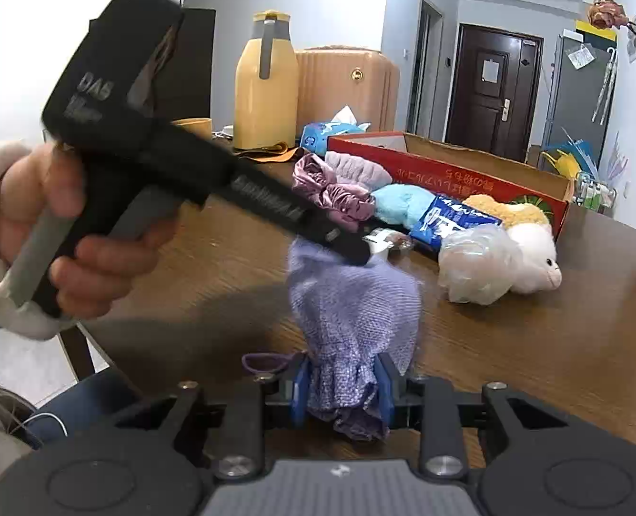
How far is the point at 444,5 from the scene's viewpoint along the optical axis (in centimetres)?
333.3

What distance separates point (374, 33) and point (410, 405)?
3175 mm

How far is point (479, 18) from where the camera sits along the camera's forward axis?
11.820ft

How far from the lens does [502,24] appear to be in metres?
3.452

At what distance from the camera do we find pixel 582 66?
2002 millimetres

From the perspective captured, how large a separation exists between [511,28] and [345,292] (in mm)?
5119

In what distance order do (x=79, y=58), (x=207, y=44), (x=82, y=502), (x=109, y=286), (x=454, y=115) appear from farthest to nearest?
(x=454, y=115), (x=207, y=44), (x=109, y=286), (x=79, y=58), (x=82, y=502)

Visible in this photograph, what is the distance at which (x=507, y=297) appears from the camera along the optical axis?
0.262 m

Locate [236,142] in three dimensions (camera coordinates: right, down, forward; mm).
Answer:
(-181, -254, 734)

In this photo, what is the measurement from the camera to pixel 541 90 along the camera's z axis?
3535mm

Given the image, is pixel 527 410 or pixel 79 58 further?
pixel 79 58

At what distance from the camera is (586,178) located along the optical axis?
5.866ft

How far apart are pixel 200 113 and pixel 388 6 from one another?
105.27 inches

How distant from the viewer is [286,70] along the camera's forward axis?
66.1cm

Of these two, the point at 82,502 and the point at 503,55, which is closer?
the point at 82,502

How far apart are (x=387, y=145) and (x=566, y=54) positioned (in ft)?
9.384

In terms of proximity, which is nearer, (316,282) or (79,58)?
(79,58)

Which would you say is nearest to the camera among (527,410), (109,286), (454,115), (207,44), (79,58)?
(527,410)

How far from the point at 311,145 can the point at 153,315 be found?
53.2cm

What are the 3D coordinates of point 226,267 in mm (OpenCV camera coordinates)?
(-75, 7, 282)

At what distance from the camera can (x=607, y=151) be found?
195.1cm

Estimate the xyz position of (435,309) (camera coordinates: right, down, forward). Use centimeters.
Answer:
(8.4, 3.7, 24.5)

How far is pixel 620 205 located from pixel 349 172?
188.6 centimetres
